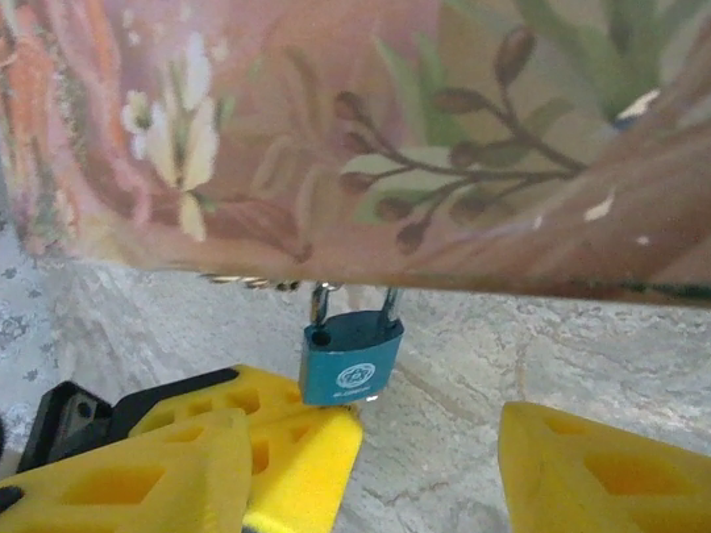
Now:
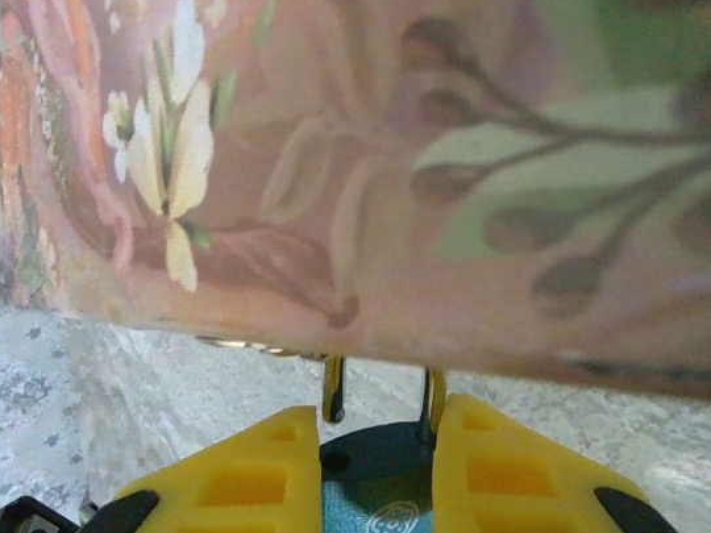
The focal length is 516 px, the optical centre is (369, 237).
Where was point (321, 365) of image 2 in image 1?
[291, 293]
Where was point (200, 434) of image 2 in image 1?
[181, 360]
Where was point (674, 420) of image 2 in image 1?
[564, 324]
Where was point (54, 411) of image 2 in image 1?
[32, 348]
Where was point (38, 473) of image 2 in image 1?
[19, 405]
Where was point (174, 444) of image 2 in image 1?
[155, 371]
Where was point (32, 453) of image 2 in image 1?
[12, 387]
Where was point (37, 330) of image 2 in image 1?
[13, 271]
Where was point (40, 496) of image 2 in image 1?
[21, 426]
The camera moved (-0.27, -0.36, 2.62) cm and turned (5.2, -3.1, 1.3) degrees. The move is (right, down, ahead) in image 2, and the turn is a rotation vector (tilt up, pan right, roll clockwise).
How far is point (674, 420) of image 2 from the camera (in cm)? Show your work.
Match in image 1: (564, 324)
Lens distortion: small
Without the rotation = (564, 324) rotated by (-5.2, 3.1, -1.3) degrees = (603, 371)
Shift in x = 603 - 674 = -71 px
Pixels from centre = 603 - 369 = 234 px
Depth = (focal length · move right - pixels from centre · move ahead) / shift = (516 · (-0.27) - 234 · 2.62) / (-71) = (-139.32 - 613.08) / (-71) = -752.4 / (-71) = 10.6 cm
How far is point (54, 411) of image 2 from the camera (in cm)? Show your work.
Match in image 1: (32, 348)
Lens distortion: small
Without the rotation = (32, 348) rotated by (-5.2, 3.1, -1.3) degrees = (66, 401)
Shift in x = 66 - 54 = 12 px
Pixels from centre = 66 - 369 = -303 px
Depth = (focal length · move right - pixels from centre · move ahead) / shift = (516 · (-0.27) - (-303) · 2.62) / 12 = (-139.32 - (-793.86)) / 12 = 654.54 / 12 = 54.5 cm
